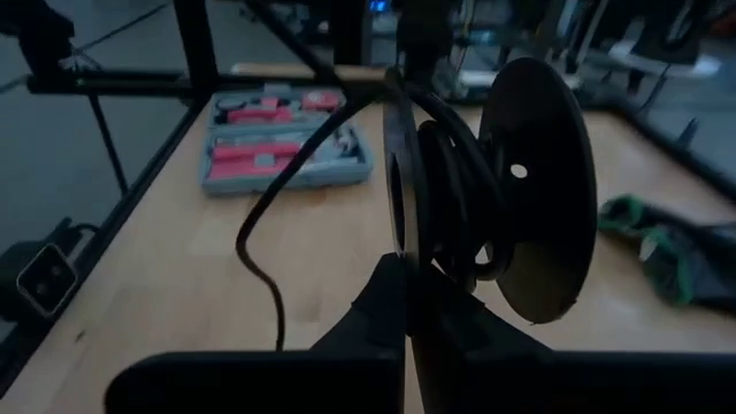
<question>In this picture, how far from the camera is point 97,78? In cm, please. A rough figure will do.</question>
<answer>Point 97,78 lies at roughly 63 centimeters from the camera.</answer>
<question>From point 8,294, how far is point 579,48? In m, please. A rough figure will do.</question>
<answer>The estimated distance from point 579,48 to point 8,294 is 3.15 meters.</answer>
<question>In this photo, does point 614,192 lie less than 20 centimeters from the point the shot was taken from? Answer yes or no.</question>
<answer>no</answer>
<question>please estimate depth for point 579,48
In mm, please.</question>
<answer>The distance between the lens and point 579,48 is 2611 millimeters.</answer>
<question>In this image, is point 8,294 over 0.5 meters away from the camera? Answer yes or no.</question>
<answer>no</answer>
